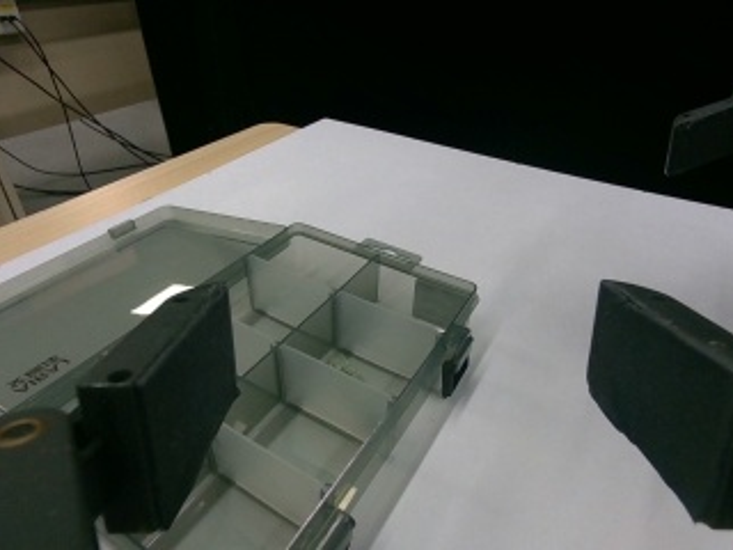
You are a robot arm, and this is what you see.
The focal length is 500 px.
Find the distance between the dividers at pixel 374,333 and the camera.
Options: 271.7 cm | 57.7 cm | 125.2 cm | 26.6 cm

26.6 cm

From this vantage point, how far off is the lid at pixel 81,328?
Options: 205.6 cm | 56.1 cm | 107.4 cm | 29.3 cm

29.3 cm

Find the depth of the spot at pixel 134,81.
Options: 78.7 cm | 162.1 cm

162.1 cm

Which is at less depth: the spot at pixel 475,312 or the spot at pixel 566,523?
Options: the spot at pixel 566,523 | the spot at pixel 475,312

the spot at pixel 566,523

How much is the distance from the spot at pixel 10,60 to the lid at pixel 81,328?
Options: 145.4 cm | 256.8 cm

145.4 cm

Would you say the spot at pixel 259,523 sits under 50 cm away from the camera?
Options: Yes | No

Yes

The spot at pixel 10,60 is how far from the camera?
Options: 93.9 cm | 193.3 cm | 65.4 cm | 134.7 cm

134.7 cm

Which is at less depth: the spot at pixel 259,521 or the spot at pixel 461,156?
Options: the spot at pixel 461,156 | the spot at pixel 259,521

the spot at pixel 259,521

